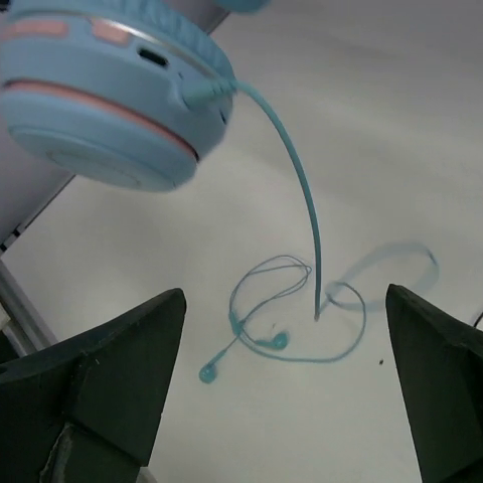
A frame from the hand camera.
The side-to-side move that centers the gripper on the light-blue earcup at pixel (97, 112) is 71 mm to the left.
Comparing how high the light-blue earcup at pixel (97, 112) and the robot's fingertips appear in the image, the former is higher.
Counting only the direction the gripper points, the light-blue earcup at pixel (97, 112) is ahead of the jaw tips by 54 mm.
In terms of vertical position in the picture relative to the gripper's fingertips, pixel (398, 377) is further down.
